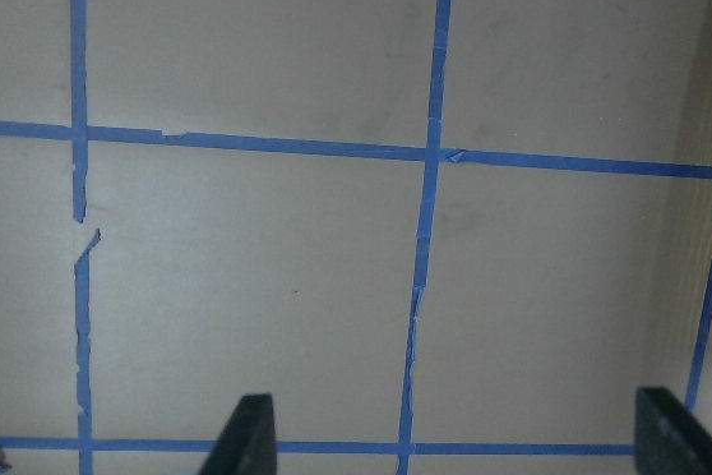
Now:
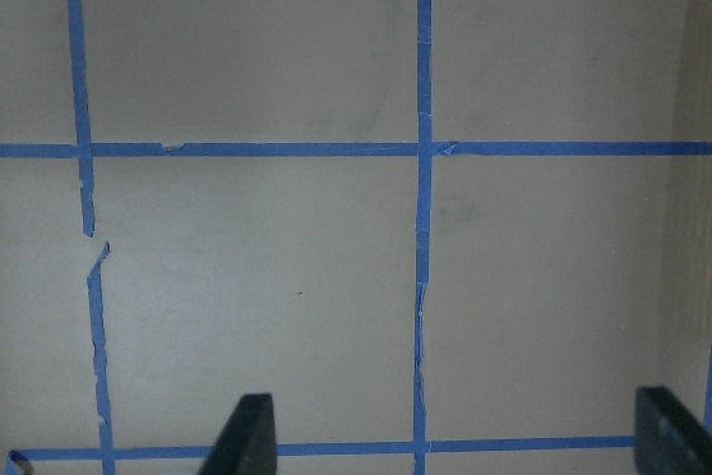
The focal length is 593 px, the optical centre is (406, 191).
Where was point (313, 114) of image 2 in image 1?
[321, 112]
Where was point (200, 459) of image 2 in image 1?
[185, 454]
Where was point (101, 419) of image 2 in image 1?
[80, 409]
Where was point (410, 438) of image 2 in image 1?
[395, 440]
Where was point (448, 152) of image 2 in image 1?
[455, 160]
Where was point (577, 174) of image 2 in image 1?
[579, 189]
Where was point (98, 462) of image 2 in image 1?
[75, 453]
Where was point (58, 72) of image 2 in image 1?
[56, 49]
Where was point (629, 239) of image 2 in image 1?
[624, 256]
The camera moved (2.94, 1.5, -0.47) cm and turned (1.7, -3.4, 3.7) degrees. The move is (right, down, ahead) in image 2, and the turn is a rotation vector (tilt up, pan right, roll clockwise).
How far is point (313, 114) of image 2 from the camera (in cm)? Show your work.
Match in image 1: (321, 112)
Lens distortion: small
With the camera's turn undone = (321, 112) rotated by (-1.7, 3.4, -3.7) degrees = (353, 135)
Shift in x = 353 - 313 = 40 px
Pixels from centre = 353 - 406 = -53 px
Depth = (focal length · move right - pixels from centre · move ahead) / shift = (593 · 2.94 - (-53) · (-0.47)) / 40 = (1743.42 - 24.91) / 40 = 1718.51 / 40 = 43.0 cm
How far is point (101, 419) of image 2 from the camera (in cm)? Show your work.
Match in image 1: (80, 409)
Lens distortion: small
With the camera's turn undone = (80, 409) rotated by (-1.7, 3.4, -3.7) degrees = (136, 442)
Shift in x = 136 - 101 = 35 px
Pixels from centre = 136 - 406 = -270 px
Depth = (focal length · move right - pixels from centre · move ahead) / shift = (593 · 2.94 - (-270) · (-0.47)) / 35 = (1743.42 - 126.9) / 35 = 1616.52 / 35 = 46.2 cm
